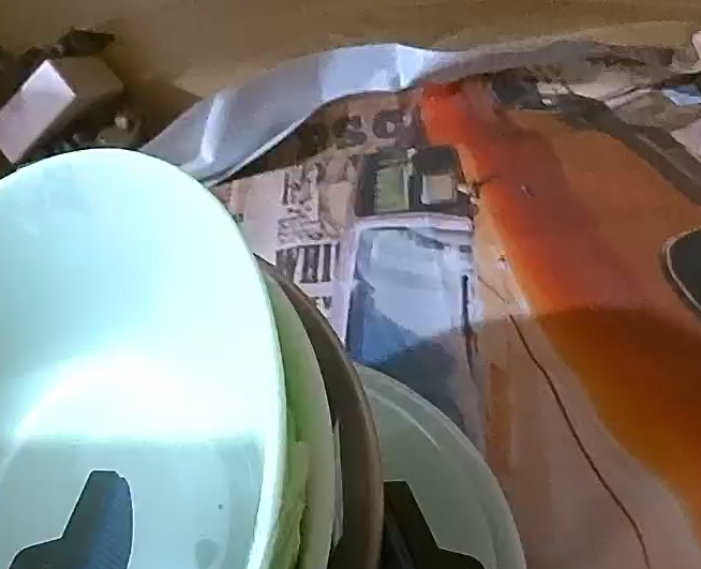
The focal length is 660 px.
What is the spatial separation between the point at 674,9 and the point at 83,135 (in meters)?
0.39

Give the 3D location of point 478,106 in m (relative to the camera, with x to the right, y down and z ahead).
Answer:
(0.083, -0.112, 0.405)

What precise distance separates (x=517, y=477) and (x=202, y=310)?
0.11 metres

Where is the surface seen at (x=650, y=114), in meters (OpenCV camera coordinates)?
(0.182, -0.103, 0.362)

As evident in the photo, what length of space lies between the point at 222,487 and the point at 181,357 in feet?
0.10

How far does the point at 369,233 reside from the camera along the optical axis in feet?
1.06

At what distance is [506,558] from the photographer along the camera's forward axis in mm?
143

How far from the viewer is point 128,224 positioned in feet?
0.42

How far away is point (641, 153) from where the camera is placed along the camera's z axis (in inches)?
13.02

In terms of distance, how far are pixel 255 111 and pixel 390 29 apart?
0.337 feet

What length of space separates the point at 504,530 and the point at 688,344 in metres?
0.12

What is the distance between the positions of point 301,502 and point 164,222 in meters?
0.06

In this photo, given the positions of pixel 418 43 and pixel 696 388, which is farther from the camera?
pixel 418 43

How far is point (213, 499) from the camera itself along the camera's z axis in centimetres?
12.5

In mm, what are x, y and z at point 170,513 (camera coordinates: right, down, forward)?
(-36, 47, 128)

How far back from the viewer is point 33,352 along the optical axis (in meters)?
0.15

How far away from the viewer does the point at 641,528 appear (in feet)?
0.54

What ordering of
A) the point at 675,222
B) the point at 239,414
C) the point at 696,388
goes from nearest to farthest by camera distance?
the point at 239,414
the point at 696,388
the point at 675,222

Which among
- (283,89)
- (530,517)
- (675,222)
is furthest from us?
(283,89)

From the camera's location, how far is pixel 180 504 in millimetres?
128

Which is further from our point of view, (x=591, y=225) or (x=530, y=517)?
(x=591, y=225)

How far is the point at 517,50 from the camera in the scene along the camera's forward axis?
0.40 meters
